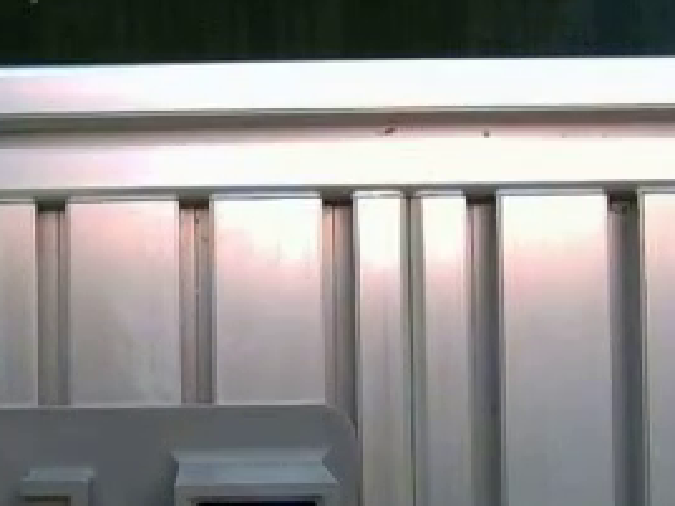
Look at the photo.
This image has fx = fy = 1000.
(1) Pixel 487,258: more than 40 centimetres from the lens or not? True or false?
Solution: False
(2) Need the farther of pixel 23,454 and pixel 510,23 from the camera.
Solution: Pixel 510,23
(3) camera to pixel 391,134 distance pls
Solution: About 28.3 centimetres
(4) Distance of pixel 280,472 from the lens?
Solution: About 24.1 centimetres
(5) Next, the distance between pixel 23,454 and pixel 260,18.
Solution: About 92.1 centimetres
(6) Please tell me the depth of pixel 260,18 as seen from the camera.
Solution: About 112.1 centimetres
